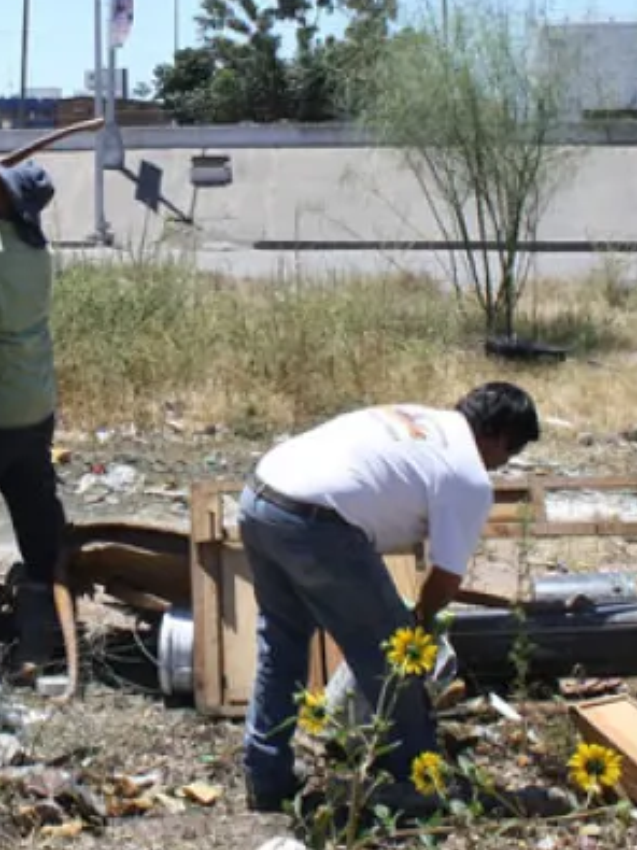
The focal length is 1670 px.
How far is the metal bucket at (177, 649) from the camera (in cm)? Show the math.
Edge pixels: (176, 610), (175, 699)
True size: about 28.3 cm
Apparent size = sqrt((176 - 175)^2 + (699 - 610)^2) = 89 px
Depth = focal length * true size / apparent size = 1670 * 28.3 / 89 = 531.0 cm
